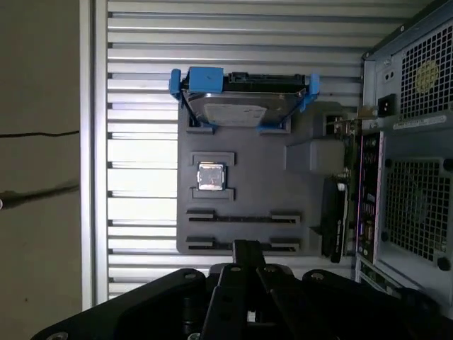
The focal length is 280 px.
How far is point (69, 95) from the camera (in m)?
1.17
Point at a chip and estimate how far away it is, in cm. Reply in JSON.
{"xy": [211, 177], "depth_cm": 35.7}
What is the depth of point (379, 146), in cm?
32.3
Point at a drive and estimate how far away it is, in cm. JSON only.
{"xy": [241, 107], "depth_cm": 25.5}
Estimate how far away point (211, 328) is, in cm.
7.5
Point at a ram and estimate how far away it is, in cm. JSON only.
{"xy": [248, 219], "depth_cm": 36.8}
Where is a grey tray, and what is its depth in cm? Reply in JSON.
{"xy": [262, 170], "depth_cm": 36.8}
